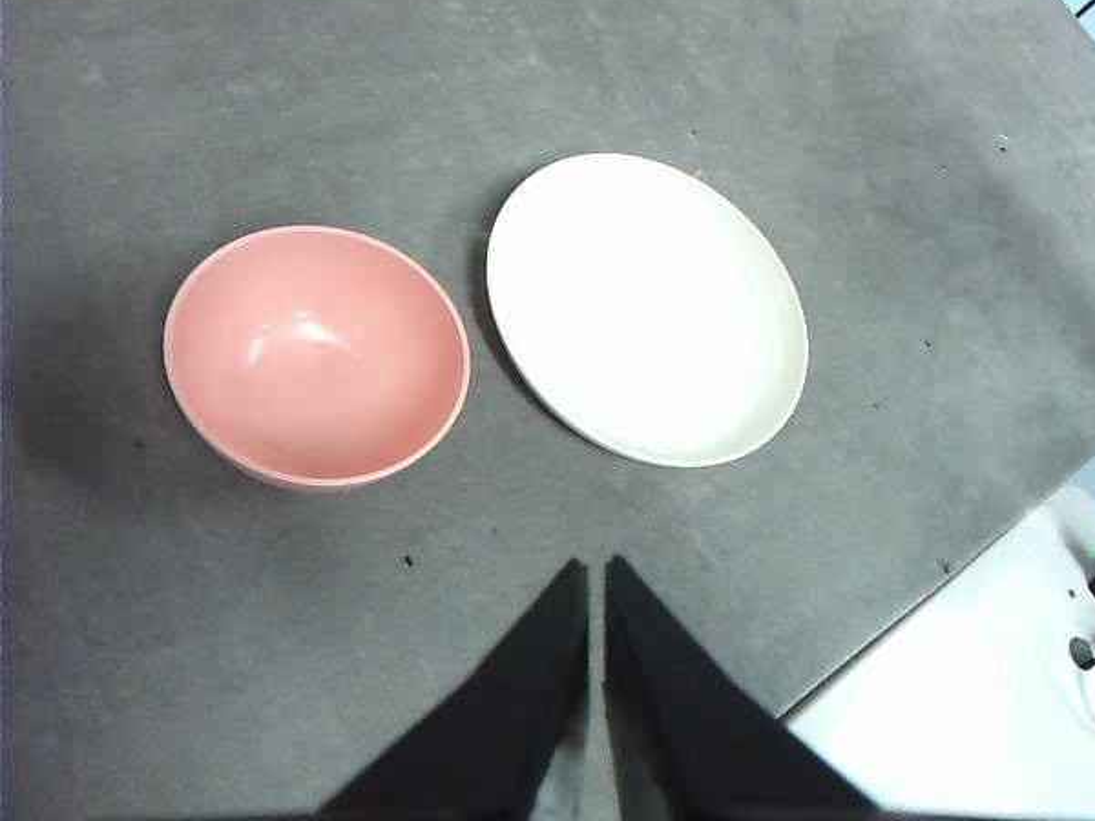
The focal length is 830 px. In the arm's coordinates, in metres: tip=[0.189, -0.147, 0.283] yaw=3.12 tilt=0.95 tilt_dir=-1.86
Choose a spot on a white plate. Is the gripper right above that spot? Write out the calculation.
White plate: at (646, 309)
Spot straight below the gripper: (371, 778)
Error right in the image ≈ 0.123 m
Error up in the image ≈ 0.253 m
Image right, in the arm's axes = (cos(yaw), sin(yaw)) = (cos(3.12), sin(3.12)) = (-1.000, 0.022)
Image up, in the arm's axes = (-sin(yaw), cos(yaw)) = (-0.022, -1.000)
Move = error right × image right + error up × image up = 0.123 × (-1.000, 0.022) + 0.253 × (-0.022, -1.000) = (-0.129, -0.250) m
Goal = tip + move = (0.189, -0.147) + (-0.129, -0.250) = (0.060, -0.397) m
Length of the move = √((-0.129)² + (-0.250)²) = 0.281 m
Lined up (within 0.02 m)? 0.281 ≥ 0.02, so no
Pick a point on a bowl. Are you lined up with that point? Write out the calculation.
Bowl: at (318, 354)
Spot straight below the gripper: (371, 778)
Error right in the image ≈ -0.052 m
Error up in the image ≈ 0.181 m
Image right, in the arm's axes = (cos(yaw), sin(yaw)) = (cos(3.12), sin(3.12)) = (-1.000, 0.022)
Image up, in the arm's axes = (-sin(yaw), cos(yaw)) = (-0.022, -1.000)
Move = error right × image right + error up × image up = -0.052 × (-1.000, 0.022) + 0.181 × (-0.022, -1.000) = (0.048, -0.182) m
Goal = tip + move = (0.189, -0.147) + (0.048, -0.182) = (0.237, -0.329) m
Length of the move = √(0.048² + (-0.182)²) = 0.188 m
Lined up (within 0.02 m)? 0.188 ≥ 0.02, so no
